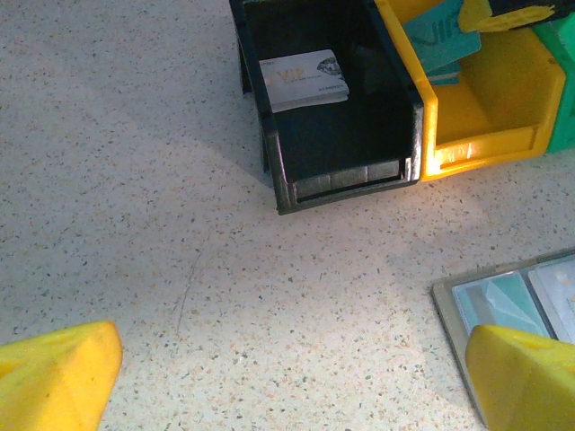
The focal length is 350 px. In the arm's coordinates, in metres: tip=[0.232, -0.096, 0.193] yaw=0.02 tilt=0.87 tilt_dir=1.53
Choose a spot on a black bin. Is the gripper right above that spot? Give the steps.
Black bin: pixel (341, 171)
Going straight down, the gripper lands at: (275, 354)
Gap right in the picture ≈ 0.047 m
Gap up in the picture ≈ 0.131 m
Picture right, in the arm's axes = (cos(yaw), sin(yaw)) = (cos(0.02), sin(0.02)) = (1.000, 0.020)
Picture up, in the arm's axes = (-sin(yaw), cos(yaw)) = (-0.020, 1.000)
Move = gap right · picture right + gap up · picture up = 0.047 · (1.000, 0.020) + 0.131 · (-0.020, 1.000) = (0.044, 0.132) m
Goal = tip + move = (0.232, -0.096) + (0.044, 0.132) = (0.276, 0.036) m
Length of the move = √(0.044² + 0.132²) = 0.139 m
Lined up (within 0.02 m)? 0.139 ≥ 0.02, so no
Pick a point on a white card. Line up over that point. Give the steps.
White card: pixel (304, 79)
Going straight down, the gripper lands at: (275, 354)
Gap right in the picture ≈ 0.022 m
Gap up in the picture ≈ 0.251 m
Picture right, in the arm's axes = (cos(yaw), sin(yaw)) = (cos(0.02), sin(0.02)) = (1.000, 0.020)
Picture up, in the arm's axes = (-sin(yaw), cos(yaw)) = (-0.020, 1.000)
Move = gap right · picture right + gap up · picture up = 0.022 · (1.000, 0.020) + 0.251 · (-0.020, 1.000) = (0.017, 0.251) m
Goal = tip + move = (0.232, -0.096) + (0.017, 0.251) = (0.249, 0.155) m
Length of the move = √(0.017² + 0.251²) = 0.252 m
Lined up already (within 0.02 m)? 0.252 ≥ 0.02, so no
